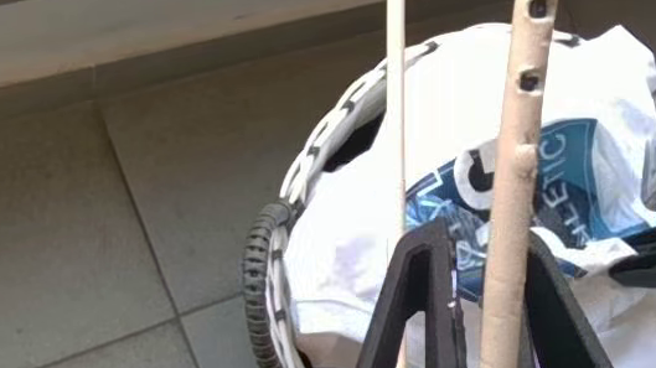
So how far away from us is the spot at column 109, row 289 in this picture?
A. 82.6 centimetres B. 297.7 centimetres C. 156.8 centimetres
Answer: A. 82.6 centimetres
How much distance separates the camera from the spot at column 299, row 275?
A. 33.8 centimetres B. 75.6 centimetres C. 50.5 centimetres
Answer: C. 50.5 centimetres
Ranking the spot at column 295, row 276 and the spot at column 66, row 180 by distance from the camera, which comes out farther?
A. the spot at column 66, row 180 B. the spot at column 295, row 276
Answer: A. the spot at column 66, row 180
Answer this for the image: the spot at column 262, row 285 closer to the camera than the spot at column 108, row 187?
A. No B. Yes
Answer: B. Yes
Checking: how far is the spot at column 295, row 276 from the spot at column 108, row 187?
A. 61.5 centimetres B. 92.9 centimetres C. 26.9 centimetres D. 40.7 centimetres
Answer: D. 40.7 centimetres
